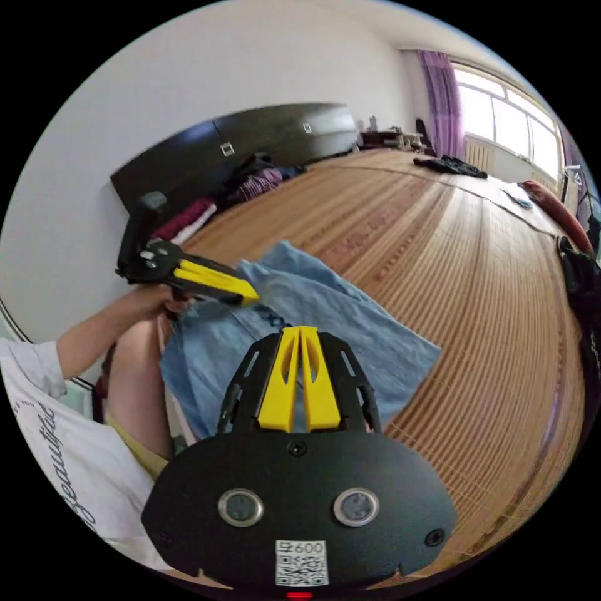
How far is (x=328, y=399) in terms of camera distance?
6.8 cm

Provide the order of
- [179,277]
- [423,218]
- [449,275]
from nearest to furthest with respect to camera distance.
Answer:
[179,277] < [449,275] < [423,218]

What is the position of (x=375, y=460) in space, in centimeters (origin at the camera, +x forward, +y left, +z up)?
(3.9, -2.2, -4.5)

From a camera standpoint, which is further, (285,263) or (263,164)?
(263,164)

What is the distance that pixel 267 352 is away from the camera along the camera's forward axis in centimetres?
9.3

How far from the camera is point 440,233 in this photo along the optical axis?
0.947 ft

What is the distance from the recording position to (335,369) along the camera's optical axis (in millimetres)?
82

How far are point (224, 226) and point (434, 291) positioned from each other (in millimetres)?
643

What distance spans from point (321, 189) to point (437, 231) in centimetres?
43.7

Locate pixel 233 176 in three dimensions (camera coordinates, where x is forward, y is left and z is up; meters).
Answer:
(0.717, 0.344, 0.681)

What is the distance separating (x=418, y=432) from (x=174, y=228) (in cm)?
88.6

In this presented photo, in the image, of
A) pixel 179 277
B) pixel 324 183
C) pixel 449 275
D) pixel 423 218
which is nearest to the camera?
pixel 179 277

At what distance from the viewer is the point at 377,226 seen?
34.3cm

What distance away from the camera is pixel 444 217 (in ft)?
1.037

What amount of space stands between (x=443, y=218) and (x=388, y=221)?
0.154m

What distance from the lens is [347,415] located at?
0.198ft

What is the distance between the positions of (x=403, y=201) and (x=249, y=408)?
0.560m

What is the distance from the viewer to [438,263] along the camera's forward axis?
247 millimetres

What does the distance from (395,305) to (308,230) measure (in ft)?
0.897

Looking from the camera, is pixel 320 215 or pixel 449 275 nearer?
pixel 449 275

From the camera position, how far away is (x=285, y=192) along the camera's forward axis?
2.050ft

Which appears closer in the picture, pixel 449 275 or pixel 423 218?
pixel 449 275

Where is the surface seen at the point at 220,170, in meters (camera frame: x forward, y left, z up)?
(0.803, 0.483, 0.837)
